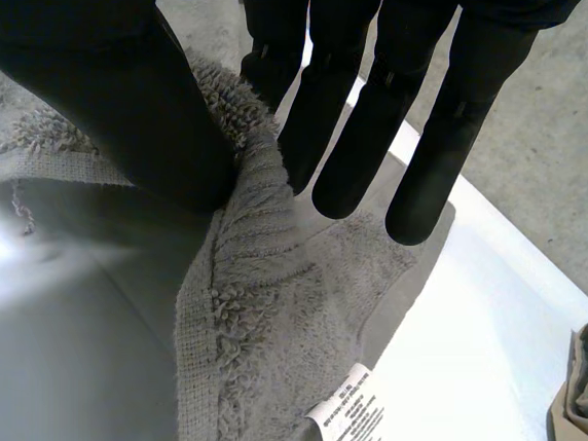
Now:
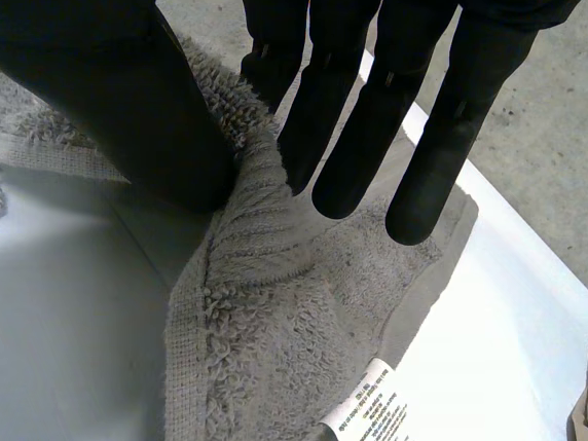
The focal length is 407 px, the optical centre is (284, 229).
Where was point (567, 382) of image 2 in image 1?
[548, 376]
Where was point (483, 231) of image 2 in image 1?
[461, 232]
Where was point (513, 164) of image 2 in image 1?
[490, 163]
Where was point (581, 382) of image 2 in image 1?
[562, 375]
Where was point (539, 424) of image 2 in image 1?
[518, 419]
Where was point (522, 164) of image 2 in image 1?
[498, 162]
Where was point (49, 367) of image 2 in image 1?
[28, 408]
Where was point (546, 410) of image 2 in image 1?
[526, 405]
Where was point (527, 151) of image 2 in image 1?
[502, 149]
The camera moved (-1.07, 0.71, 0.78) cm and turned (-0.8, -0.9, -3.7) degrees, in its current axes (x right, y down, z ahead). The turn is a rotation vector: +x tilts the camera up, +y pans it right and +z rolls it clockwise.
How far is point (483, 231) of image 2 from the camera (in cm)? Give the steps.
Same point in image 1: (461, 232)
Lens distortion: small
With the camera's turn undone = (461, 232) rotated by (0.8, 0.9, 3.7) degrees = (468, 238)
Disparity in x = 468 - 483 = -15 px
Pixels from centre = 468 - 284 = 184 px
Depth = (focal length * move right - pixels from centre * move ahead) / disparity = (407 * (-1.07) - 184 * 0.78) / (-15) = (-435.49 - 143.52) / (-15) = -579.01 / (-15) = 38.6 cm
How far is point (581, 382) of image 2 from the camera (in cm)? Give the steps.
Same point in image 1: (562, 375)
Lens distortion: small
With the camera's turn undone = (562, 375) rotated by (0.8, 0.9, 3.7) degrees = (560, 388)
Disparity in x = 560 - 581 = -21 px
Pixels from centre = 560 - 284 = 276 px
Depth = (focal length * move right - pixels from centre * move ahead) / disparity = (407 * (-1.07) - 276 * 0.78) / (-21) = (-435.49 - 215.28) / (-21) = -650.77 / (-21) = 31.0 cm
